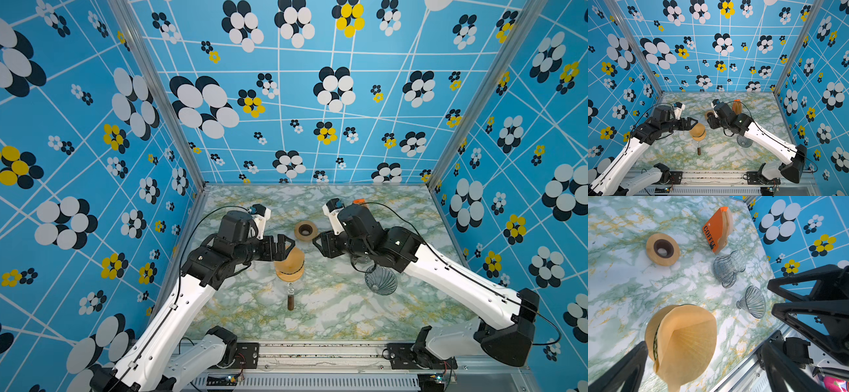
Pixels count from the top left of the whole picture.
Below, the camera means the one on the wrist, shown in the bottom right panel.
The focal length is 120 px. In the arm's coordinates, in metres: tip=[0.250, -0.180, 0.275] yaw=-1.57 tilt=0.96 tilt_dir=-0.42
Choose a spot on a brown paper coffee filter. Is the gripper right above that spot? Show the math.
Brown paper coffee filter: at (688, 341)
Where the gripper would land: (667, 338)
Error right in the picture ≈ 0.041 m
Error up in the picture ≈ -0.007 m
Picture right, in the arm's axes = (cos(yaw), sin(yaw)) = (cos(-1.57), sin(-1.57)) = (0.001, -1.000)
Picture up, in the arm's axes = (-sin(yaw), cos(yaw)) = (1.000, 0.001)
Move = error right × picture right + error up × picture up = 0.041 × (0.001, -1.000) + (-0.007) × (1.000, 0.001) = (-0.007, -0.041) m
Target = tip + move = (0.250, -0.180) + (-0.007, -0.041) = (0.243, -0.221) m
Distance to move = √((-0.007)² + (-0.041)²) = 0.042 m
Lined up (within 0.02 m)? 0.042 ≥ 0.02, so no
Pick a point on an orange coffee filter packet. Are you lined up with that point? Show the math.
Orange coffee filter packet: at (716, 229)
Where the gripper would land: (667, 338)
Error right in the picture ≈ 0.168 m
Error up in the picture ≈ 0.339 m
Picture right, in the arm's axes = (cos(yaw), sin(yaw)) = (cos(-1.57), sin(-1.57)) = (0.001, -1.000)
Picture up, in the arm's axes = (-sin(yaw), cos(yaw)) = (1.000, 0.001)
Move = error right × picture right + error up × picture up = 0.168 × (0.001, -1.000) + 0.339 × (1.000, 0.001) = (0.339, -0.168) m
Target = tip + move = (0.250, -0.180) + (0.339, -0.168) = (0.589, -0.348) m
Distance to move = √(0.339² + (-0.168)²) = 0.378 m
Lined up (within 0.02 m)? 0.378 ≥ 0.02, so no
